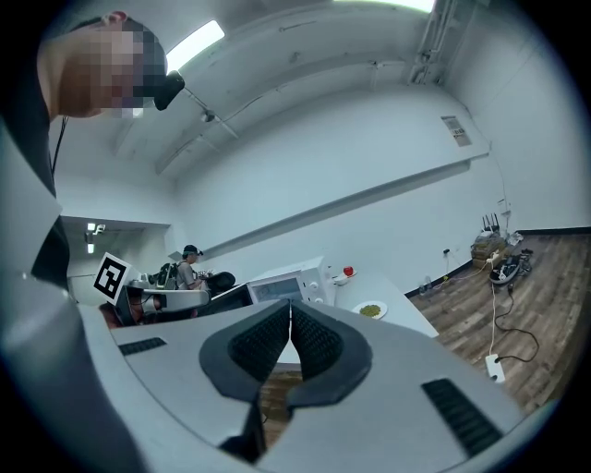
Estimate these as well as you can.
[request] how far away is the point at x=169, y=175 from the camera in this shot
Report lengths in meters. A rough figure will do. Leave out the unit.
[reply] 2.1
[request] how far away is the point at x=186, y=207 from the camera in this shot
Report lengths in meters. A rough figure will do. Leave out the unit.
[reply] 2.2
[request] how far away is the point at x=284, y=239 from the camera in this shot
Report lengths in meters. A rough figure will do. Leave out the unit.
[reply] 1.8
[request] how far away is the point at x=340, y=245 from the camera in this shot
Report lengths in meters. A rough figure will do. Leave out the unit.
[reply] 1.6
[request] how far away is the point at x=311, y=267 from the camera in this shot
Report lengths in meters. A rough figure will do. Leave out the unit.
[reply] 0.6
[request] how far away is the point at x=407, y=200 from the camera in this shot
Report lengths in meters. A rough figure will do. Leave out the unit.
[reply] 1.4
[request] How far is the point at x=311, y=267 located from the point at x=284, y=239, in meters? A rough figure will do. Leave out the unit.
[reply] 1.2
[request] Camera-to-point at x=416, y=175 range, in meters? A rough figure will do. Leave out the unit.
[reply] 1.3
